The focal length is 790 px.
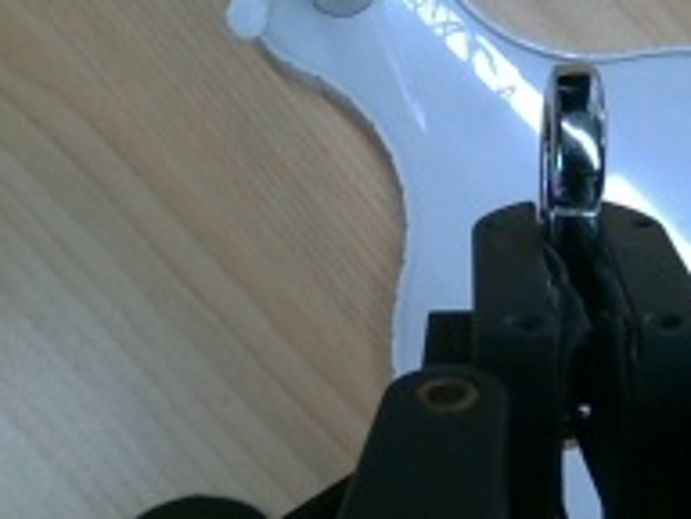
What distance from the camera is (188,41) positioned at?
0.252m

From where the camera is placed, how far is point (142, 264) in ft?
0.820

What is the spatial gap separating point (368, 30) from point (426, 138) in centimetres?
3.7

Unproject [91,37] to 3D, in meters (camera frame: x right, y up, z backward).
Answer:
(-0.077, 0.069, -0.258)

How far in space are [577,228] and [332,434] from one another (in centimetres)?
15.0

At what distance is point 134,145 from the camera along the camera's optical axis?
9.96 inches

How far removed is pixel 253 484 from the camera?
239 millimetres

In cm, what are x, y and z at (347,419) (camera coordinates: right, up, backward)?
(0.2, -4.7, -23.5)

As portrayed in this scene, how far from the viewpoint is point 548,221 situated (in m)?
0.103

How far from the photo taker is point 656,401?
74mm

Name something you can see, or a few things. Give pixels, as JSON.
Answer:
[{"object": "shiny metal ring", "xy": [574, 145]}]

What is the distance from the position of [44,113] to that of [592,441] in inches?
8.62

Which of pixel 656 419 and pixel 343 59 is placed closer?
pixel 656 419

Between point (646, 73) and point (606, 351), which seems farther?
point (646, 73)

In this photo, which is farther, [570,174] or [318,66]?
[318,66]

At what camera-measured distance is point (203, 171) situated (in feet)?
0.815

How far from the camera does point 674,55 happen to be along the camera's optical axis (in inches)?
8.51

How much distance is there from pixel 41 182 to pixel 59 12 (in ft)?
0.175
